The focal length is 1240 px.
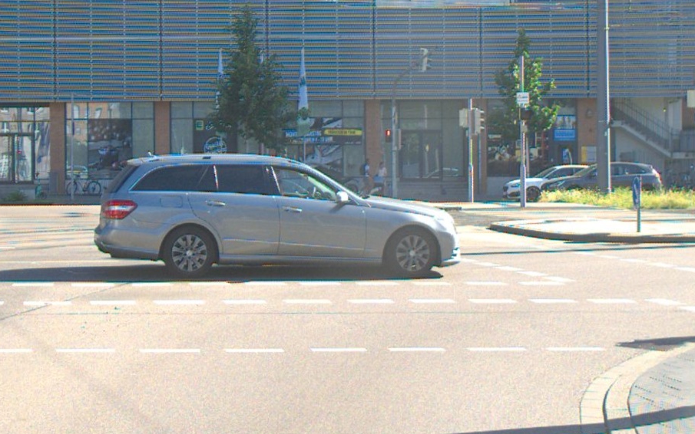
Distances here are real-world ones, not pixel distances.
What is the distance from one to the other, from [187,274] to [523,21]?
4974 centimetres

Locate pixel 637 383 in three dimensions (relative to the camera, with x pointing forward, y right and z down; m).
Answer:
(9.02, 2.03, 1.11)

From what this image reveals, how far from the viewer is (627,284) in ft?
51.6

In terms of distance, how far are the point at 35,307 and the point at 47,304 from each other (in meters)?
0.37

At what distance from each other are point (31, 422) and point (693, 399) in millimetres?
4248

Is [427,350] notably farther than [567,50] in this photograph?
No

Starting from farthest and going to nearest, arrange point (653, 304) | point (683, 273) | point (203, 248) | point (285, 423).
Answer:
point (683, 273)
point (203, 248)
point (653, 304)
point (285, 423)

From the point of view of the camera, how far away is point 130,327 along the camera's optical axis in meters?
11.2

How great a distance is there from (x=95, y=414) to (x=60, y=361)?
6.29 feet

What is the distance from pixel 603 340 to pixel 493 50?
173 feet

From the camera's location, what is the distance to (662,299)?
14.2 meters

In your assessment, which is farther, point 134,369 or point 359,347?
point 359,347

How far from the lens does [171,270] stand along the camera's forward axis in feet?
50.6

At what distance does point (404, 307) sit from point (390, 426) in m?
5.56

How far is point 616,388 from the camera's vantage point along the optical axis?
888 centimetres

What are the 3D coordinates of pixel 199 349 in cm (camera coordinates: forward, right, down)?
(1017, -122, 104)

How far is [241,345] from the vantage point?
34.7 feet

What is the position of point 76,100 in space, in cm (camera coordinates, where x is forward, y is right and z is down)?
(6141, -1362, -561)

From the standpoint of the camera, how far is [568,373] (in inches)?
375

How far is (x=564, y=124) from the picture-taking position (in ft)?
210

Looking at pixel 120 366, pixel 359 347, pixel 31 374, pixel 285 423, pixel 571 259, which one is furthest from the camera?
pixel 571 259

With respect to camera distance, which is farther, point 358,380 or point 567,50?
point 567,50

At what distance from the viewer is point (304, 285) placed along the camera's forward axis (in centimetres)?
1480
